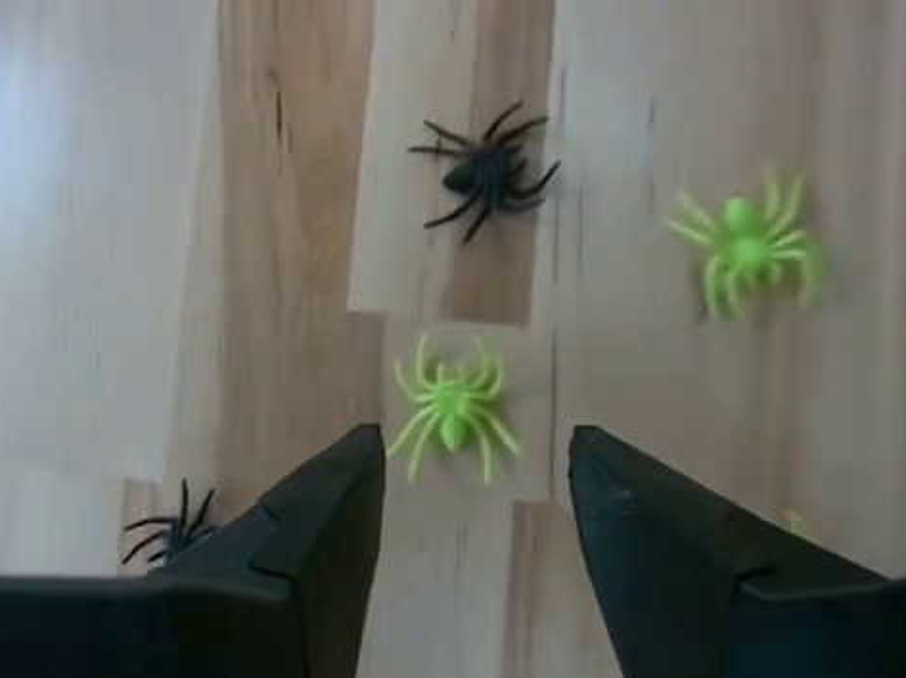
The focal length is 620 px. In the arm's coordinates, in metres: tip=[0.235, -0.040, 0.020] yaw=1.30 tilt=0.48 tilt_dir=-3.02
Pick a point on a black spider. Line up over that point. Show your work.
Black spider: at (481, 177)
Spot straight below the gripper: (500, 448)
Offset right in the picture ~ -0.003 m
Offset up in the picture ~ 0.062 m
Picture right, in the arm's axes = (cos(yaw), sin(yaw)) = (cos(1.30), sin(1.30)) = (0.267, 0.964)
Picture up, in the arm's axes = (-sin(yaw), cos(yaw)) = (-0.964, 0.267)
Move = offset right * picture right + offset up * picture up = -0.003 * (0.267, 0.964) + 0.062 * (-0.964, 0.267) = (-0.061, 0.014) m
Goal = tip + move = (0.235, -0.040) + (-0.061, 0.014) = (0.174, -0.026) m
Length of the move = sqrt((-0.061)**2 + 0.014**2) = 0.063 m
Lined up before moving (within 0.02 m)? 0.063 >= 0.02, so no
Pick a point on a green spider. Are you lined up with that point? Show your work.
Green spider: at (453, 406)
Spot straight below the gripper: (500, 448)
Offset right in the picture ~ -0.010 m
Offset up in the picture ~ 0.010 m
Picture right, in the arm's axes = (cos(yaw), sin(yaw)) = (cos(1.30), sin(1.30)) = (0.267, 0.964)
Picture up, in the arm's axes = (-sin(yaw), cos(yaw)) = (-0.964, 0.267)
Move = offset right * picture right + offset up * picture up = -0.010 * (0.267, 0.964) + 0.010 * (-0.964, 0.267) = (-0.012, -0.007) m
Goal = tip + move = (0.235, -0.040) + (-0.012, -0.007) = (0.223, -0.047) m
Length of the move = sqrt((-0.012)**2 + (-0.007)**2) = 0.014 m
Lined up (within 0.02 m)? 0.014 < 0.02, so yes
